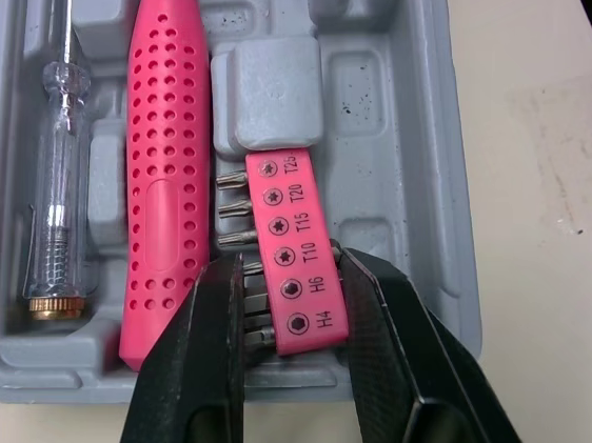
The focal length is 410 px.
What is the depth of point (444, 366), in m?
0.06
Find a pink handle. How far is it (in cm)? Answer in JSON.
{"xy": [168, 75], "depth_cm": 10.0}
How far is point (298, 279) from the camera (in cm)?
9.2
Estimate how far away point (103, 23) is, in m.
0.10
